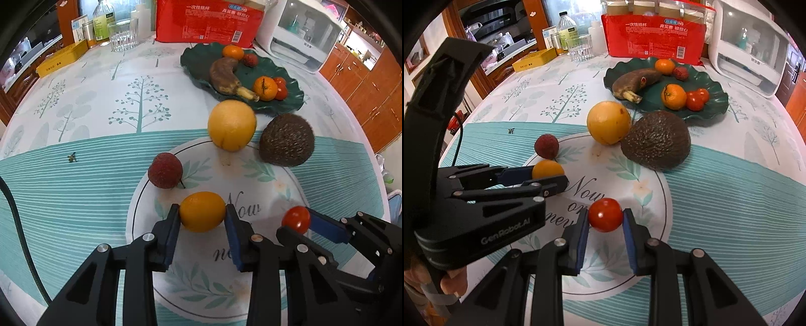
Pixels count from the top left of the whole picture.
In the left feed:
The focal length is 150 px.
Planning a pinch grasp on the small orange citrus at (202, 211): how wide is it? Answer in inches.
~1.3 in
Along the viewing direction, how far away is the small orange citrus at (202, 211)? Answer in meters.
~0.105 m
